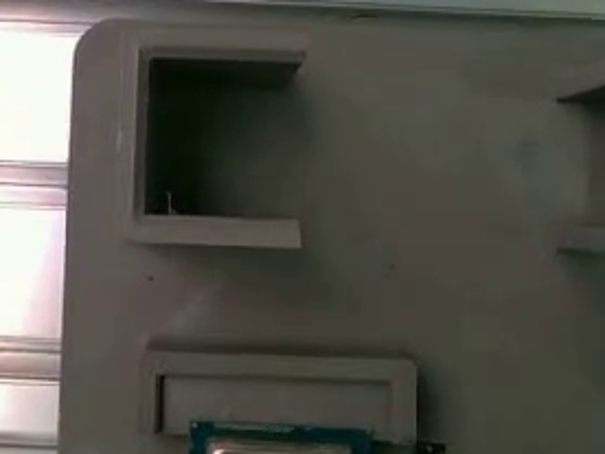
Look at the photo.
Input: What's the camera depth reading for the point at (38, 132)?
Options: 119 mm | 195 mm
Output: 195 mm
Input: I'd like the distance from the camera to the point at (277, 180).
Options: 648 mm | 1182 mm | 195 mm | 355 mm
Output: 195 mm
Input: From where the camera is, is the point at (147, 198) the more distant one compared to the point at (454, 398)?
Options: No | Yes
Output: No
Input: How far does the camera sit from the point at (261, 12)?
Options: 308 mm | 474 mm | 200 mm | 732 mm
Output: 200 mm
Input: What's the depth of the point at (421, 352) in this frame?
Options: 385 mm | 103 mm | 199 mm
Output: 199 mm
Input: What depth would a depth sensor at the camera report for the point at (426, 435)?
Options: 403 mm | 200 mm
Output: 200 mm
